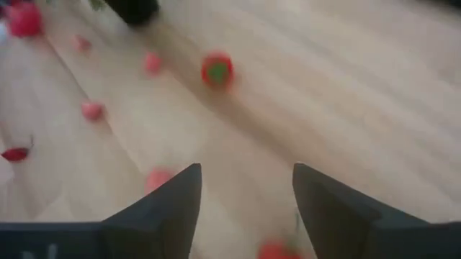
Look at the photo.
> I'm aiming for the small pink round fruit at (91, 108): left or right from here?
Left
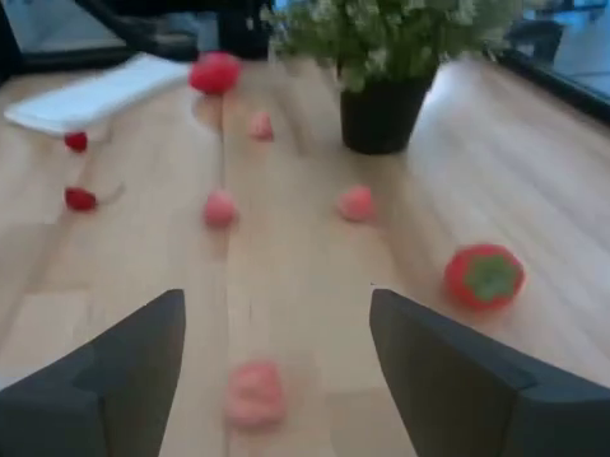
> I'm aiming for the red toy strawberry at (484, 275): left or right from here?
Right
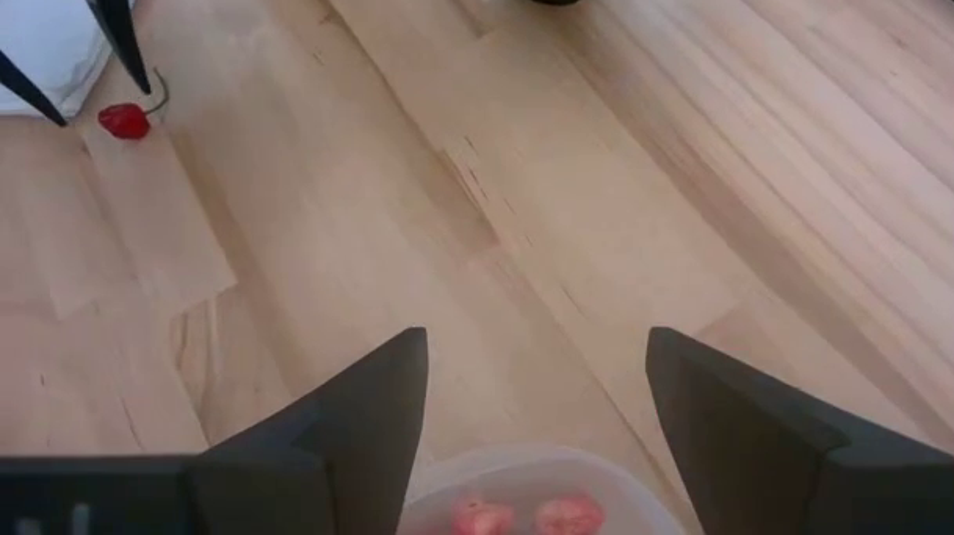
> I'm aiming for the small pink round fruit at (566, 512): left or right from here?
Right
